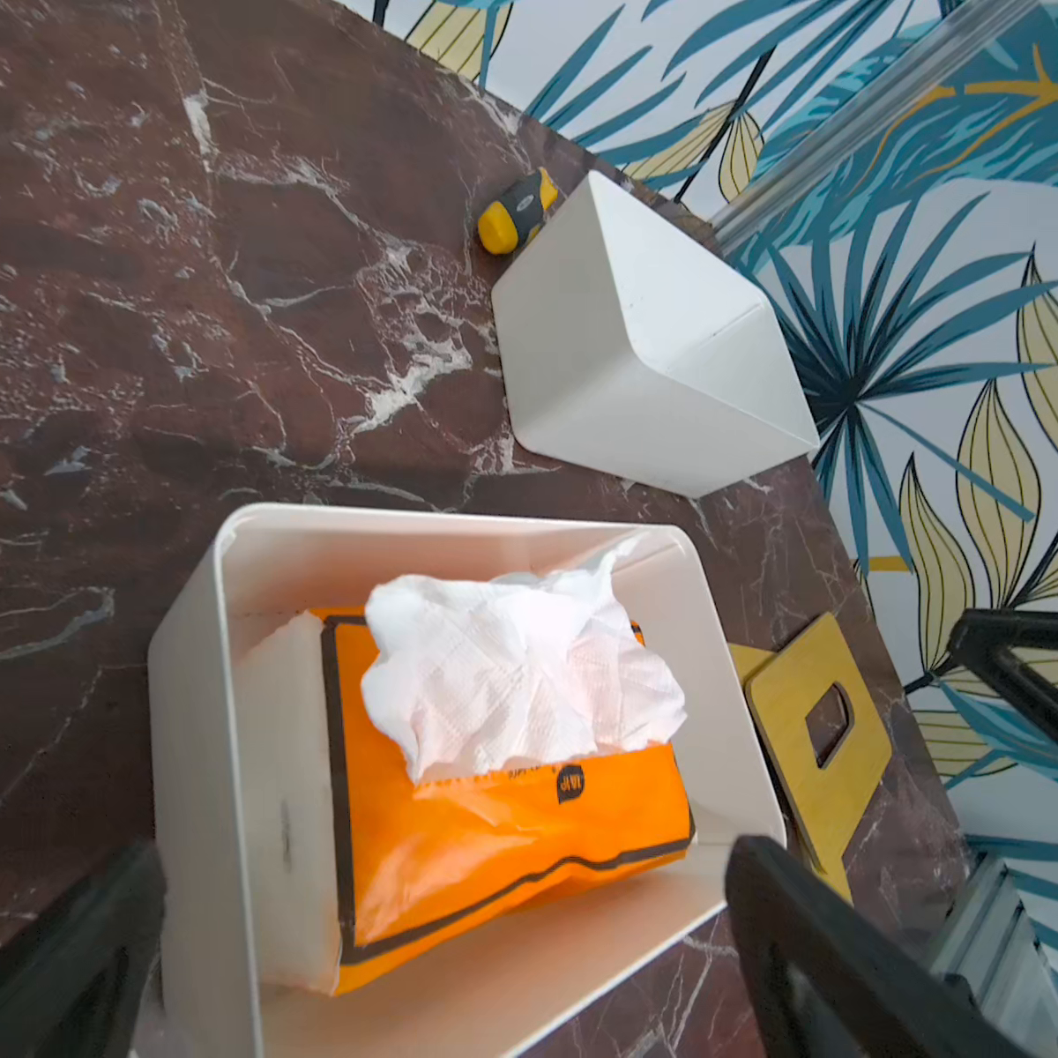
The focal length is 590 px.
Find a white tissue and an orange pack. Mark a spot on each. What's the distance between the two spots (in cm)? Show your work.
White tissue: at (512, 677), depth ≈ 17.8 cm
Orange pack: at (454, 850), depth ≈ 15.8 cm
Gap in the image plane ≈ 4.2 cm
Depth gap = 17.8 - 15.8 = 2.0 cm
Straight-line distance = sqrt(gap in the image plane^2 + depth gap^2) = sqrt(4.2^2 + 2.0^2) = 4.7 cm
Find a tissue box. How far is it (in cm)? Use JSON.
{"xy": [495, 986], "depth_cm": 16.6}
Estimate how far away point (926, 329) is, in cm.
64.0
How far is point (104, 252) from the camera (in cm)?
25.0
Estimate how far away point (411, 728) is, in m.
0.16
